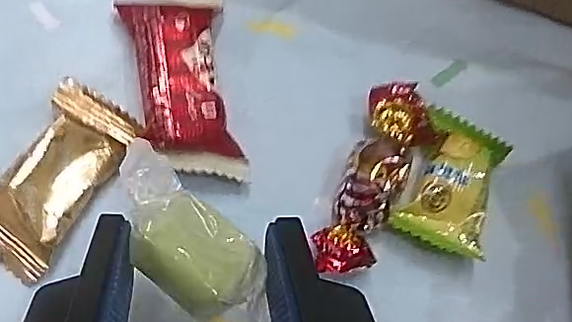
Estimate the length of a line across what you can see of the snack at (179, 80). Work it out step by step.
Actual size: about 5.1 cm
Endpoints: (166, 3), (196, 171)
Apparent size = sqrt((196 - 166)^2 + (171 - 3)^2) = 171 px
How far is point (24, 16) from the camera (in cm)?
19.5
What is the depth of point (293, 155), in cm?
17.6
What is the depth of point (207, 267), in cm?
10.9
